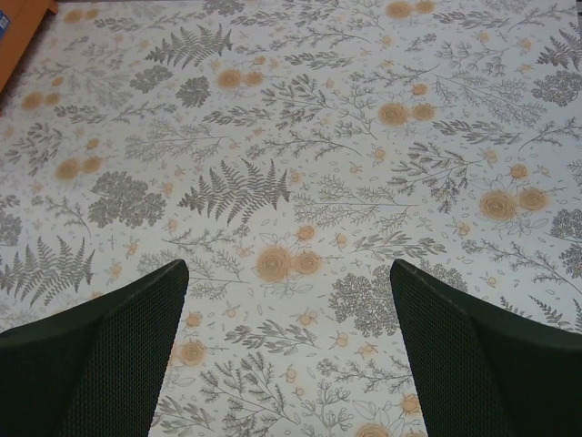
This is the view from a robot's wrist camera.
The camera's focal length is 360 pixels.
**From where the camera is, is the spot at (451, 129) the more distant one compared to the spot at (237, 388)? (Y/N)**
Y

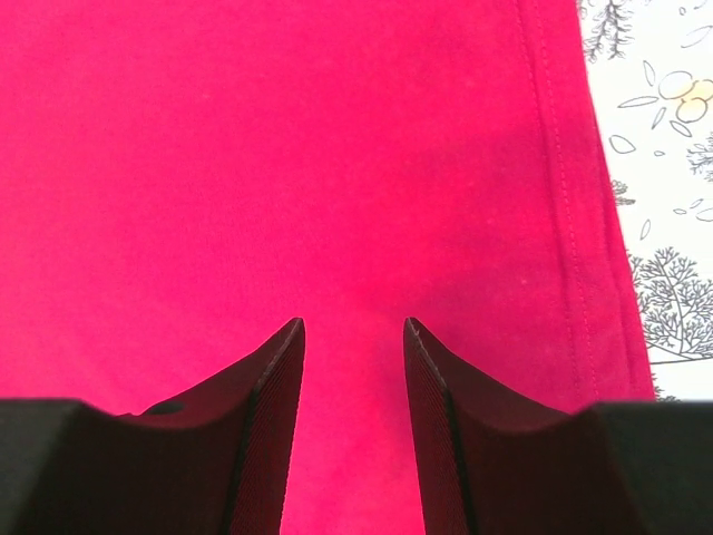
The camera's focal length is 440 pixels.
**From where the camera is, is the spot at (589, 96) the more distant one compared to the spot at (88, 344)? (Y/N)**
N

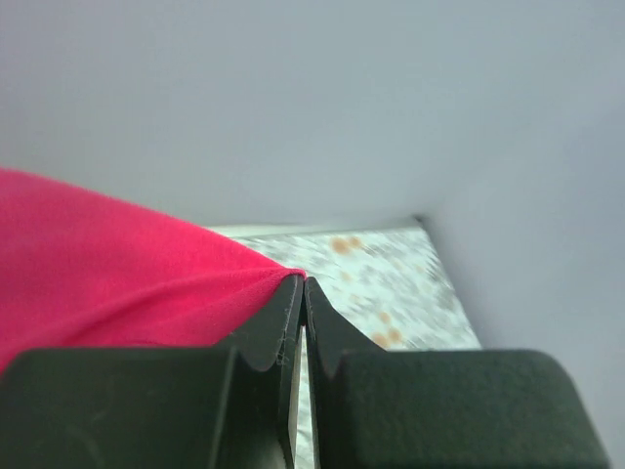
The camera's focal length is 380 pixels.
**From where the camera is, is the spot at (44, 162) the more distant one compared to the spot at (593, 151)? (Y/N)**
N

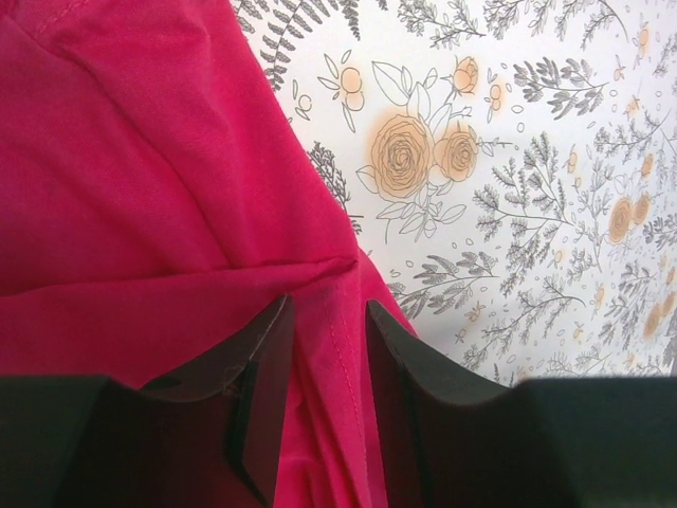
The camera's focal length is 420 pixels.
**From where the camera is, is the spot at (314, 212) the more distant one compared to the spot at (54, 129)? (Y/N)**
Y

